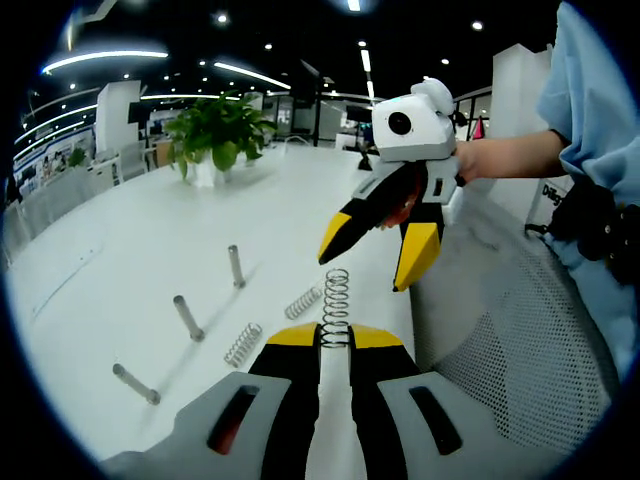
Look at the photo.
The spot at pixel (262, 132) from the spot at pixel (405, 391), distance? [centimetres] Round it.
71

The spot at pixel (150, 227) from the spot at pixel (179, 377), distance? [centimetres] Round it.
36

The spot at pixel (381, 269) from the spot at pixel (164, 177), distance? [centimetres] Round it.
92

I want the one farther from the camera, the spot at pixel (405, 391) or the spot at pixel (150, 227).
spot at pixel (150, 227)

